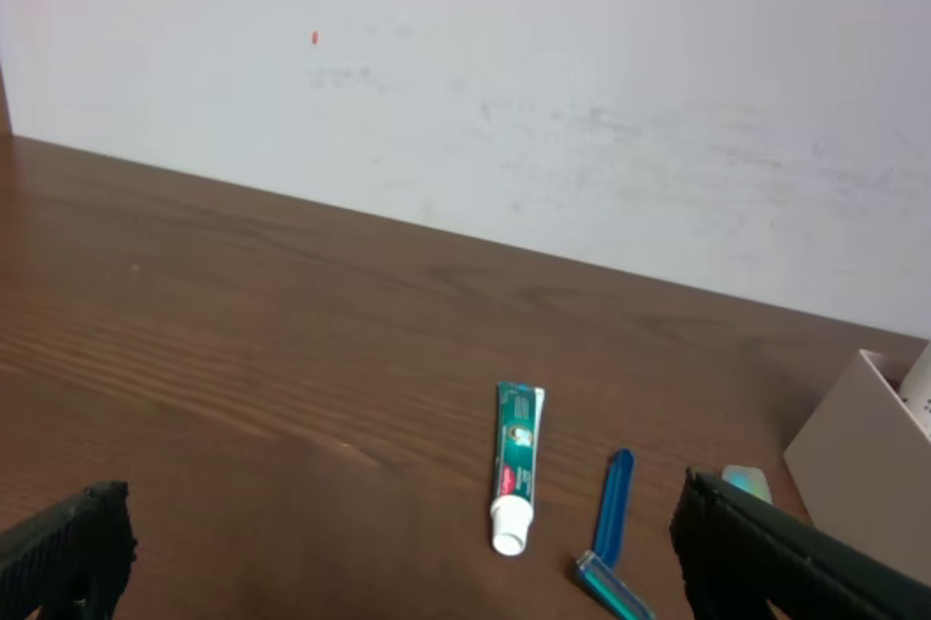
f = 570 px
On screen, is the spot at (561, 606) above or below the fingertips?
In the 2D image, the spot at (561, 606) is below the fingertips.
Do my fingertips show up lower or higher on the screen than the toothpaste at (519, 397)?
The fingertips are lower in the photo.
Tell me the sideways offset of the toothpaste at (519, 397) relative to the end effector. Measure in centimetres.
Lining my fingers up with the toothpaste at (519, 397) takes a sideways move of 8 cm right.
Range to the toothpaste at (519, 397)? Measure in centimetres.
The camera is separated from the toothpaste at (519, 397) by 37 cm.
